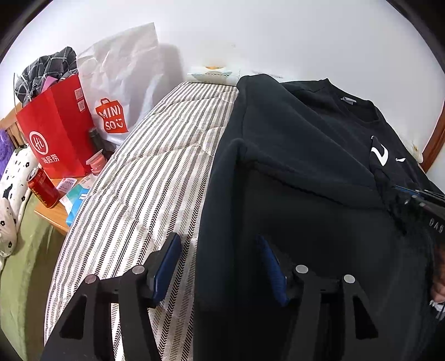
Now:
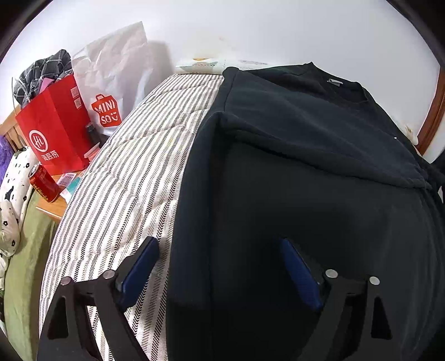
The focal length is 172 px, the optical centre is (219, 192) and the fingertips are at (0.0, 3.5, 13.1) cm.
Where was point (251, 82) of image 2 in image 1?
[267, 98]
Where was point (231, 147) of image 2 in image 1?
[249, 176]
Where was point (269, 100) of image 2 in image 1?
[286, 122]
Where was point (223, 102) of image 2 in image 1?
[239, 124]
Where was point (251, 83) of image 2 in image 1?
[267, 100]
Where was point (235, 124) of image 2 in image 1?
[254, 156]
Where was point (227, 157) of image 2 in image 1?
[245, 189]
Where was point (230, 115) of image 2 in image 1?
[249, 145]
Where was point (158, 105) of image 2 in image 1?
[170, 117]
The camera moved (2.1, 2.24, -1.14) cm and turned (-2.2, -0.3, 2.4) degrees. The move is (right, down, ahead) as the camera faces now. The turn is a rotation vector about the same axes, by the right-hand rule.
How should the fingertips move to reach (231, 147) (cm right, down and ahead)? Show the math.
In image 1: (249, 176)
Lens distortion: small
Corrected for the turn = (249, 176) rotated by (2.2, 0.3, -2.4) degrees = (249, 168)
Parallax in y = 168 - 147 = 21 px
Pixels from centre = 168 - 192 = -24 px
Depth = (focal length · move down - pixels from centre · move ahead) / parallax = (172 · 2.24 - (-24) · (-1.14)) / 21 = (385.28 - 27.36) / 21 = 357.92 / 21 = 17.0 cm
Right of the camera = (x - centre x) · depth / focal length = (231 - 219) · 17.0 / 172 = 1.2 cm
Down from the camera = (y - centre y) · depth / focal length = (147 - 192) · 17.0 / 172 = -4.4 cm
Offset = (right, down, depth) - fingertips = (1.2, -4.4, 17.0) - (0.0, 3.5, 13.1) = (1.2, -7.9, 3.9) cm
Between the fingers? no
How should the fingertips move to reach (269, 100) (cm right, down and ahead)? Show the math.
In image 1: (286, 122)
Lens distortion: too large to triangulate
Depth ≈ 20.1 cm
Right of the camera ≈ 6.7 cm
Down from the camera ≈ -12.4 cm
Offset = (right, down, depth) - fingertips = (6.7, -12.4, 20.1) - (0.0, 3.5, 13.1) = (6.7, -15.9, 7.0) cm
Between the fingers? no
